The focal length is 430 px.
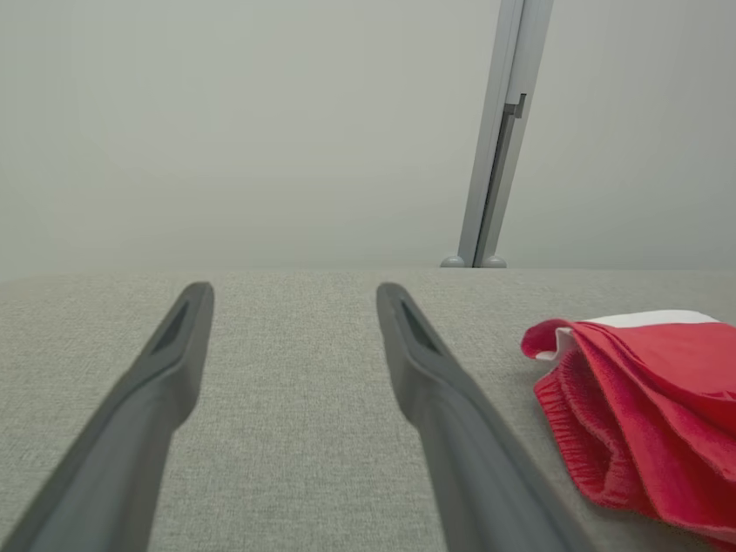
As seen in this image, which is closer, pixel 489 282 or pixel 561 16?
pixel 489 282

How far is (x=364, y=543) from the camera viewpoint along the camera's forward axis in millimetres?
197

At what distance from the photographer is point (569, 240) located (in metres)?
0.78

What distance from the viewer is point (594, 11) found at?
60.5 cm

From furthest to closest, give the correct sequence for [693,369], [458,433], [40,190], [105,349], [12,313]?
[40,190], [12,313], [105,349], [693,369], [458,433]

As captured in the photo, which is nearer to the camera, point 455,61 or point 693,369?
point 693,369

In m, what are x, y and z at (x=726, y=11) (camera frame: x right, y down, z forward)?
(0.488, -0.361, 0.619)

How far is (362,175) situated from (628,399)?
1.775 feet

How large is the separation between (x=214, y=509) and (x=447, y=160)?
1.973ft

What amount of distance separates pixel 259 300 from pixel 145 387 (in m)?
0.31

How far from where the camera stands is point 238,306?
1.198 ft

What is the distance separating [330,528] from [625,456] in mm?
136

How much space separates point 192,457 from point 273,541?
0.214ft

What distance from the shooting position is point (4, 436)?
0.22 m

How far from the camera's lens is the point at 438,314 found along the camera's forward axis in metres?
0.36

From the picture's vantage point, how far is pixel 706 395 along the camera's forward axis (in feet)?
0.62

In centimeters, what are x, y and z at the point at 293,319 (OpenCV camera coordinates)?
(-6.3, 3.6, 35.0)

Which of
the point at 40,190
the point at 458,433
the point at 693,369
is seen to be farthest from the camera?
the point at 40,190

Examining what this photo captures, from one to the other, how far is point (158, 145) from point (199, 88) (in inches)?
4.51

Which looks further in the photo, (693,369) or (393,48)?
(393,48)

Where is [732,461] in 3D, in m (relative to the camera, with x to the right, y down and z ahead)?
(0.137, 0.070, 0.177)

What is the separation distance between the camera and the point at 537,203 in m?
0.74

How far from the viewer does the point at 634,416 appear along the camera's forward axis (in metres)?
0.20
